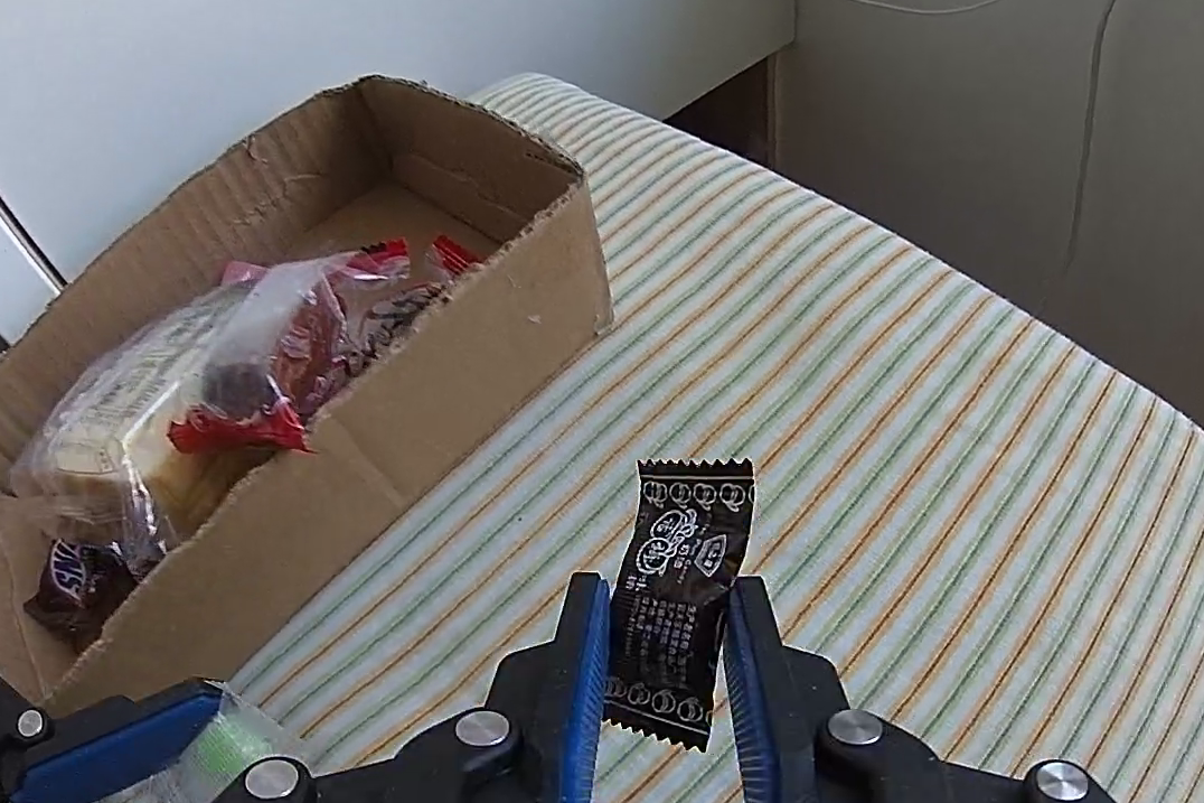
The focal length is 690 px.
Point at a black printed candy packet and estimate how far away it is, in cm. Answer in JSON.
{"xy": [680, 601], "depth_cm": 11.0}
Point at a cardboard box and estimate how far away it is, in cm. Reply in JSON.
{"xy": [473, 373], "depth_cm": 19.6}
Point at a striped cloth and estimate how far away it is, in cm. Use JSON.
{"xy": [1045, 563], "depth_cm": 17.9}
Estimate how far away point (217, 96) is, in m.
0.266
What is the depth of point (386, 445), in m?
0.182
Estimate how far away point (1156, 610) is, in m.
0.164
